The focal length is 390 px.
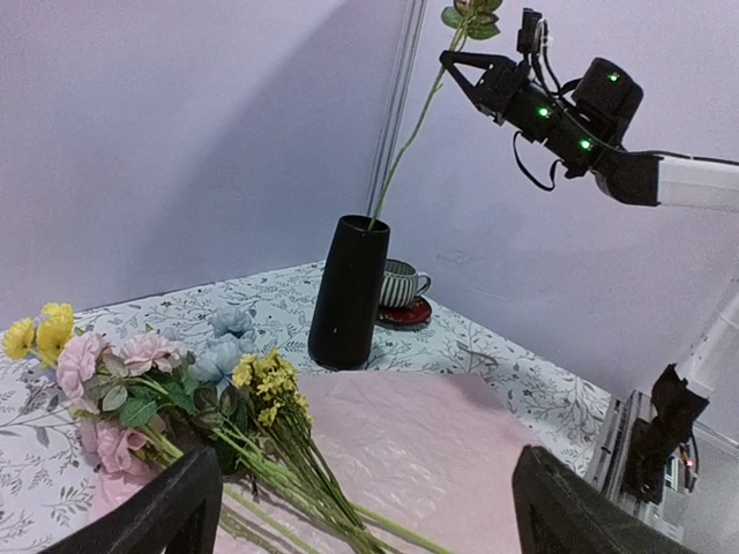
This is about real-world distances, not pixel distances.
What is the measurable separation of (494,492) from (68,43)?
0.78 m

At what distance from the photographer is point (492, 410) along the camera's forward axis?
52.8 cm

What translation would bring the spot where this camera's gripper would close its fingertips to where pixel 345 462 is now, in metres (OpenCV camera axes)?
(-0.023, 0.157, 0.305)

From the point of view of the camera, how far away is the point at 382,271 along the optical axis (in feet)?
1.75

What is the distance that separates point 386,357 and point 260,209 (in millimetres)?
371

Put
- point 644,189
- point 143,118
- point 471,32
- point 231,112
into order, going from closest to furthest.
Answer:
point 644,189 < point 471,32 < point 143,118 < point 231,112

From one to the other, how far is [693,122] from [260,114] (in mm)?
784

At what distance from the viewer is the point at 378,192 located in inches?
38.01

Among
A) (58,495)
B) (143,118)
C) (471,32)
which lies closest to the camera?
(58,495)

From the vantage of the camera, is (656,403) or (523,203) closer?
(656,403)

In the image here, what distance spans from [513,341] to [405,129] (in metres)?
0.55

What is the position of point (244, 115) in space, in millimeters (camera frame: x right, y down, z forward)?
(-212, -272, 627)

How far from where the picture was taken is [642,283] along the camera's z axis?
2.023ft

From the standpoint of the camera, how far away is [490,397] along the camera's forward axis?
0.56 meters

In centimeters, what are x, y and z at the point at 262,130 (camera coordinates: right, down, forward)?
(-18.8, -25.6, 66.8)

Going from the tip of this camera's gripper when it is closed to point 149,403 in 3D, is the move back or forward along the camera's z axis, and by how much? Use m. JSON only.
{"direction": "forward", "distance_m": 0.214}

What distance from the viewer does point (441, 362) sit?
637 millimetres

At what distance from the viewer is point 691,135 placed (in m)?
0.50

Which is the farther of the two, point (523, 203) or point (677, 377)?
point (523, 203)

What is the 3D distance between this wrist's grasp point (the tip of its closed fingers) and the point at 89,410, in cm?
32.0

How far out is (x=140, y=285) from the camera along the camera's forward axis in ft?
1.98

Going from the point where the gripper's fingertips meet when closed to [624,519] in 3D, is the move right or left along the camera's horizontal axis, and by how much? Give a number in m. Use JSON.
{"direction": "right", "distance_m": 0.049}

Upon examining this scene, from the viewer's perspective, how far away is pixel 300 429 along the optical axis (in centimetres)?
37.6

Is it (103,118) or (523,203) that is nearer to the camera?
(103,118)

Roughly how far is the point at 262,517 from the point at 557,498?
304 millimetres

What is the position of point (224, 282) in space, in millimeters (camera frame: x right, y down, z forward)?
(-277, 20, 737)

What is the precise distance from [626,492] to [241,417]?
1.636ft
